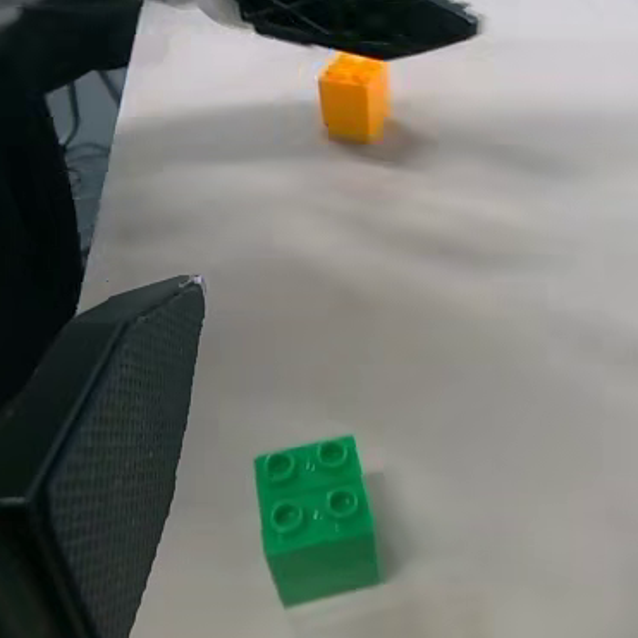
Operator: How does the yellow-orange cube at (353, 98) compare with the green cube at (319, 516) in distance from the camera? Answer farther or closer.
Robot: farther
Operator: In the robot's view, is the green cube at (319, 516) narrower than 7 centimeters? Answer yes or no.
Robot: yes
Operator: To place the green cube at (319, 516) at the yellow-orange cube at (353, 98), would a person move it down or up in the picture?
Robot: up
